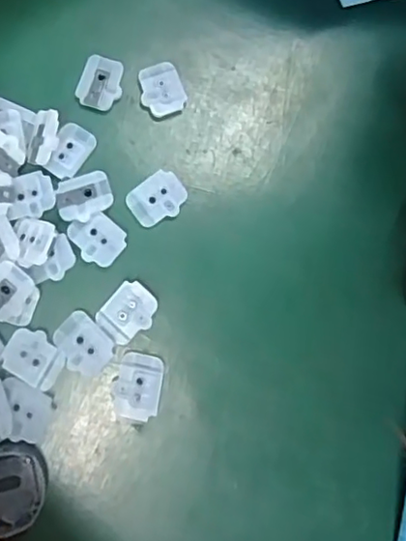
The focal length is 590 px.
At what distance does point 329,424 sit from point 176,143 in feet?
0.376

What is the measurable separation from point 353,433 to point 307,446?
0.016 m

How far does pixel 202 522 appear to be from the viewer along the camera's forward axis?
23.2cm

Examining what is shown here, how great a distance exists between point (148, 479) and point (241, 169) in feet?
0.383

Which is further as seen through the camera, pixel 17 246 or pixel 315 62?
pixel 315 62

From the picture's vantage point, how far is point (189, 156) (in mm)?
236

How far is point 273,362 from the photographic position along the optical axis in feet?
0.780

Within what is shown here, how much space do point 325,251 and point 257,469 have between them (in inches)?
3.17

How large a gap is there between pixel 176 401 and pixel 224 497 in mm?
34

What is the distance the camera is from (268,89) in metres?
0.238

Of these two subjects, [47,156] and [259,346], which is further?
[259,346]

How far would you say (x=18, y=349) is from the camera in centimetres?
22.1

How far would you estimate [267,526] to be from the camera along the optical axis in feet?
0.770

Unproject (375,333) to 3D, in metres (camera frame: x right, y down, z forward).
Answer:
(0.061, 0.020, 0.239)

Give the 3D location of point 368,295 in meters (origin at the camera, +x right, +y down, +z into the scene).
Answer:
(0.060, 0.006, 0.240)

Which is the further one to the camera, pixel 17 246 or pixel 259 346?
pixel 259 346

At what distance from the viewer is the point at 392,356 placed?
0.238 meters

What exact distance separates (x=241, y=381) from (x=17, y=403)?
0.264 ft

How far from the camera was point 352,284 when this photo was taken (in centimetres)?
24.1

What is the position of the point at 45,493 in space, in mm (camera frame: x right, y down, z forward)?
(-55, 73, 222)

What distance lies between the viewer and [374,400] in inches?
9.33
